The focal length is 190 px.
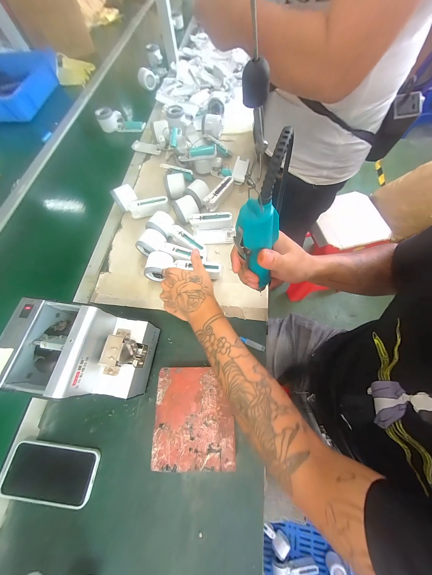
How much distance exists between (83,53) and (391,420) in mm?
1873

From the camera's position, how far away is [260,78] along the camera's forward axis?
9.3cm

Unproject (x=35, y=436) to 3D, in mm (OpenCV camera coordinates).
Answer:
(-322, 267, 343)

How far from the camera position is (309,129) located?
42.1cm

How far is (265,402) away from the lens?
24.5 cm

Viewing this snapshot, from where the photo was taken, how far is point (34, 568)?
0.277 m

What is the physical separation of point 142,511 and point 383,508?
1.093ft

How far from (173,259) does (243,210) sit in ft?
0.888

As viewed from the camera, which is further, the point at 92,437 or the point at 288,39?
the point at 92,437

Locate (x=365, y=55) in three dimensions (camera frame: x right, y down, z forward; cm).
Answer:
(20.5, -31.8, 26.3)

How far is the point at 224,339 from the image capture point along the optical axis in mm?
287

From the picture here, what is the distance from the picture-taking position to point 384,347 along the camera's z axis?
10.29 inches

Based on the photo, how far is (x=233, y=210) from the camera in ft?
1.722

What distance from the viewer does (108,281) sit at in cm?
46.2

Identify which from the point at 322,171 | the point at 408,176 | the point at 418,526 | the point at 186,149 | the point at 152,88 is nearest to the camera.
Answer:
the point at 418,526

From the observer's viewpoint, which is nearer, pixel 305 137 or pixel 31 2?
pixel 305 137

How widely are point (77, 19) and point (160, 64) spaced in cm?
53.4

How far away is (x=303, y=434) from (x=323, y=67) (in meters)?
0.506

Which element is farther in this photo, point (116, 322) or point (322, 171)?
point (322, 171)

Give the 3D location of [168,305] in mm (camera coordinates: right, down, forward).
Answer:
(-85, 33, 347)

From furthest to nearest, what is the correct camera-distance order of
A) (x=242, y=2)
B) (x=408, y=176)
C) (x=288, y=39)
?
1. (x=408, y=176)
2. (x=242, y=2)
3. (x=288, y=39)

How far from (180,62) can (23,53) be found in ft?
2.363

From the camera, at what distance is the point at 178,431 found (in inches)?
12.12
